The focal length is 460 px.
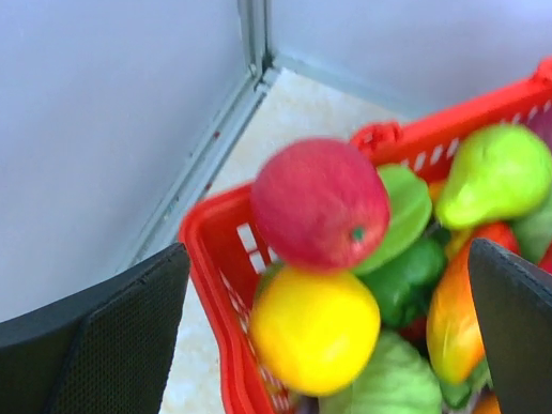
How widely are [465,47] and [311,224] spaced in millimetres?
375

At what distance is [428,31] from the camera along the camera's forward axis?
0.497 m

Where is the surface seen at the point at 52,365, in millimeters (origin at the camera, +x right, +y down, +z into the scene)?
(-36, 25, 80)

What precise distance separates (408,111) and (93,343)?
573 mm

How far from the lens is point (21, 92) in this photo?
1.007 feet

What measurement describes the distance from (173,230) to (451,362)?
36.1 centimetres

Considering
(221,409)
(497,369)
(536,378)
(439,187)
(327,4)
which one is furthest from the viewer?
(327,4)

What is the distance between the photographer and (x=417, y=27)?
1.634ft

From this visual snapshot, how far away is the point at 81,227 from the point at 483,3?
441 millimetres

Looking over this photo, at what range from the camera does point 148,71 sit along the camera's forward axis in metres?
0.427

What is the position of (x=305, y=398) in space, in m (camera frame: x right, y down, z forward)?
(0.022, 0.134, 0.328)

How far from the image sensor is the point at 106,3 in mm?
339

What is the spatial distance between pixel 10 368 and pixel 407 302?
10.87 inches

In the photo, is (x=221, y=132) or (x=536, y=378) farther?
(x=221, y=132)

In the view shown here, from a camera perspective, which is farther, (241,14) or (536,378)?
(241,14)

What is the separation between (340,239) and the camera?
23.5cm

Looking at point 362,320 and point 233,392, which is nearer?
point 233,392

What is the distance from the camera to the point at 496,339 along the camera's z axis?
0.118 m

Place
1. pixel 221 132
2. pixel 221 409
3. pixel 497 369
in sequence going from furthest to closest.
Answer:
pixel 221 132
pixel 221 409
pixel 497 369

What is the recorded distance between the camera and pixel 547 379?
90mm

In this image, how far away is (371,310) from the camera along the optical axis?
27.0 cm

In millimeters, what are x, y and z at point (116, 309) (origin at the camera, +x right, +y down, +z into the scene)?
(-33, 21, 101)

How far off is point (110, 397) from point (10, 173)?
277 mm
